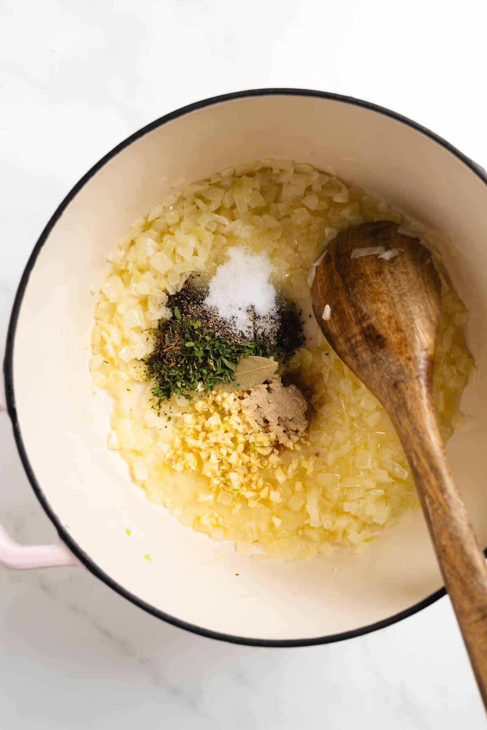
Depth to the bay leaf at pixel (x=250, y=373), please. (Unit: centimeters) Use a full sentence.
The estimated depth of the bay leaf at pixel (x=250, y=373) from the camera is 36.1 centimeters.
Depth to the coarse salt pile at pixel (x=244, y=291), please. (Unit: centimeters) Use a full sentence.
The estimated depth of the coarse salt pile at pixel (x=244, y=291) from the camera is 35.9 centimeters.
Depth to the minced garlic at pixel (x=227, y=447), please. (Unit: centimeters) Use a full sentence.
The estimated depth of the minced garlic at pixel (x=227, y=447) from the camera is 35.8 centimeters.
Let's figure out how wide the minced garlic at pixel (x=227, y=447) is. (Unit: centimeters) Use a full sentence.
The width of the minced garlic at pixel (x=227, y=447) is 5.2 centimeters.
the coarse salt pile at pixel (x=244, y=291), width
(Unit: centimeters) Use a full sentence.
Measured across, the coarse salt pile at pixel (x=244, y=291) comes to 2.9 centimeters.
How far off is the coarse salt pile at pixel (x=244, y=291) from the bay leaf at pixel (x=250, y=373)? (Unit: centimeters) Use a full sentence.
The estimated distance from the coarse salt pile at pixel (x=244, y=291) to the bay leaf at pixel (x=250, y=373) is 3.5 centimeters.
